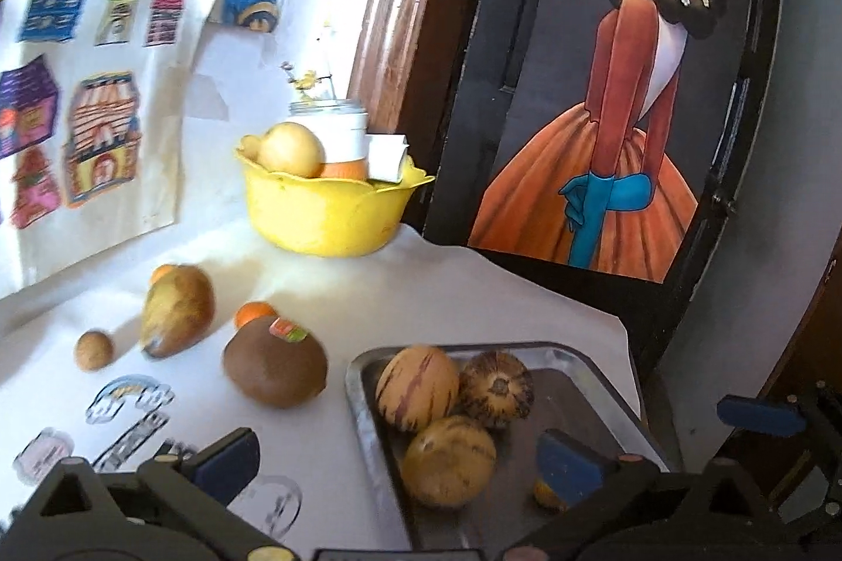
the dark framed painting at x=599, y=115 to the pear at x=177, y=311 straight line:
817 millimeters
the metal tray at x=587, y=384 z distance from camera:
324 millimeters
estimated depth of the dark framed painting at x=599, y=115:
716 millimeters
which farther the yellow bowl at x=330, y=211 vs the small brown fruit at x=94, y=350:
the yellow bowl
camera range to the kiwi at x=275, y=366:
240 millimeters
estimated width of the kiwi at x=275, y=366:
62 millimeters
